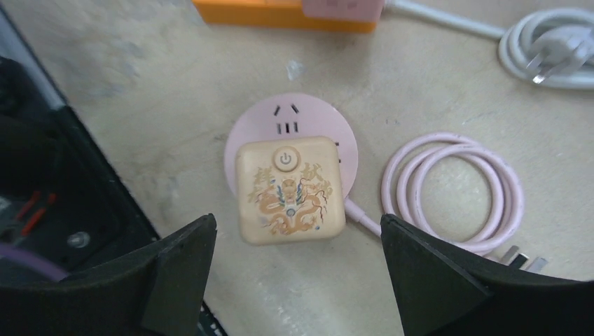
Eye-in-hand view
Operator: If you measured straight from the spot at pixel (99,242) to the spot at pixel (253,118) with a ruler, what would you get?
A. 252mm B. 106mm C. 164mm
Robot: C. 164mm
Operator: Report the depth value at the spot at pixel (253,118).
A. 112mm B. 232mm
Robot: B. 232mm
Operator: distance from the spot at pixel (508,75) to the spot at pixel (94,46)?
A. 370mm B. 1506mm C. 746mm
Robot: A. 370mm
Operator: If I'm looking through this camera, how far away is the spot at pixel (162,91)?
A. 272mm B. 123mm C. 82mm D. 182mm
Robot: A. 272mm
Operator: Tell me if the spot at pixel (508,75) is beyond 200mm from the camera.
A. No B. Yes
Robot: B. Yes
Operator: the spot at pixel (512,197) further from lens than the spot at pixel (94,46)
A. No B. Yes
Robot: A. No
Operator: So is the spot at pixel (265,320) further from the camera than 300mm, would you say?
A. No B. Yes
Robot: A. No
